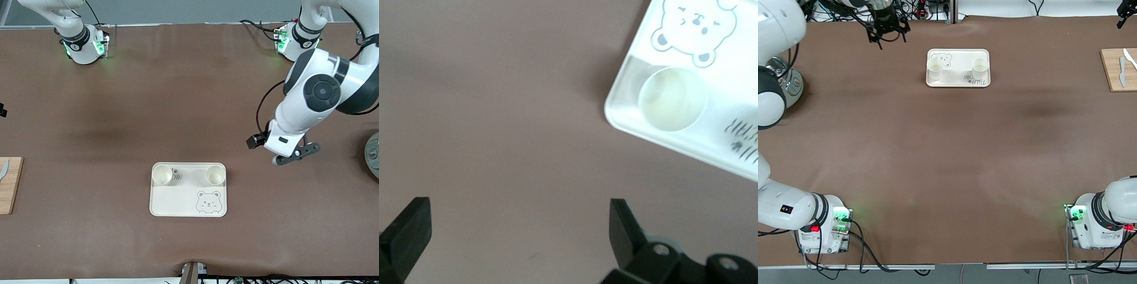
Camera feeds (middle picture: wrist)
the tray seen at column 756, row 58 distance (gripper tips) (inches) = 16
